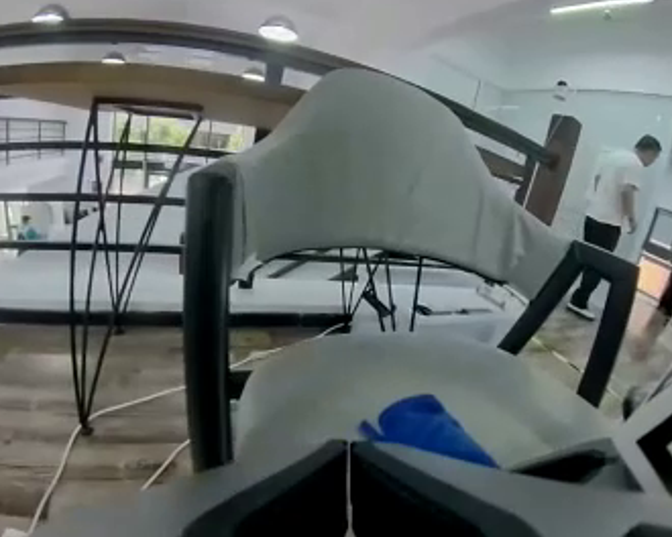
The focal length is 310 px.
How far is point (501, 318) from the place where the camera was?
1.09 meters

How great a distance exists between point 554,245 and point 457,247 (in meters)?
0.15

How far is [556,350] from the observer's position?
1.49 metres

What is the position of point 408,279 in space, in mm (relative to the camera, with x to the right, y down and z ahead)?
(354, 53, 1481)

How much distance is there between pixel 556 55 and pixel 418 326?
14.246ft

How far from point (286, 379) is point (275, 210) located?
0.596ft

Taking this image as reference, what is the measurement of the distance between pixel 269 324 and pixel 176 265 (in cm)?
49.1

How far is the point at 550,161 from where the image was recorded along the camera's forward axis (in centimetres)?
156.0

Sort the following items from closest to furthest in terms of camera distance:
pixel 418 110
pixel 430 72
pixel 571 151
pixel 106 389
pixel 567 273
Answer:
pixel 567 273 < pixel 418 110 < pixel 106 389 < pixel 571 151 < pixel 430 72

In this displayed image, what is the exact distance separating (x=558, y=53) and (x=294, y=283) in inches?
170.47

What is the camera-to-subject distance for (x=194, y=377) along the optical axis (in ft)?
0.46

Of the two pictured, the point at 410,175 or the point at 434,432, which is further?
the point at 410,175

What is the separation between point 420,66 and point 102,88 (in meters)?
4.17

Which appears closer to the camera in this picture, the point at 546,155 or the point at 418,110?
the point at 418,110

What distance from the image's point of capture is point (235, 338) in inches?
41.58

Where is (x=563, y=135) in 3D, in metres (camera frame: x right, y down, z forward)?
(1.337, -0.819, 1.526)

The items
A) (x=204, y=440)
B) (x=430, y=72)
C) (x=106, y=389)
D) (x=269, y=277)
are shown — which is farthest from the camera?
(x=430, y=72)

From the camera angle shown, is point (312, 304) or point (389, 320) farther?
point (312, 304)

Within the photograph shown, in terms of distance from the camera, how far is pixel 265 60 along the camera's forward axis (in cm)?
93.4

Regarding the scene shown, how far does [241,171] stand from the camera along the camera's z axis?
248 millimetres

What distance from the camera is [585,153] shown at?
9.570ft

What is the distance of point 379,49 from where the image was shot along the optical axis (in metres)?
3.60

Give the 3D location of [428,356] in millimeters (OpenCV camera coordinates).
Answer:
(118, 112, 372)
